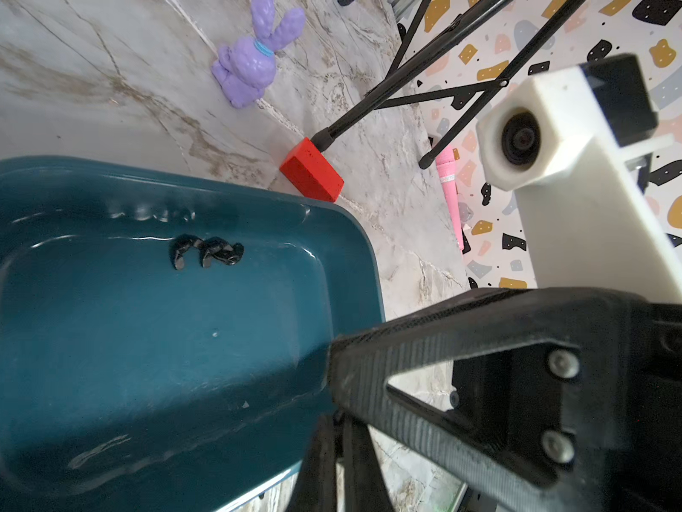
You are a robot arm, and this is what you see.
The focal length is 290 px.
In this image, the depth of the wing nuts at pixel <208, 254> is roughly 210 mm.
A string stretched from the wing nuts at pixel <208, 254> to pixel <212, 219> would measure 25 mm.
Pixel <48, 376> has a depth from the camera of 145 mm.
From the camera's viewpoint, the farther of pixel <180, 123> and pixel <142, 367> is pixel <180, 123>.
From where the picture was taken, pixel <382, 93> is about 272 mm away.
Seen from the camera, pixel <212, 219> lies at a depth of 202 mm.
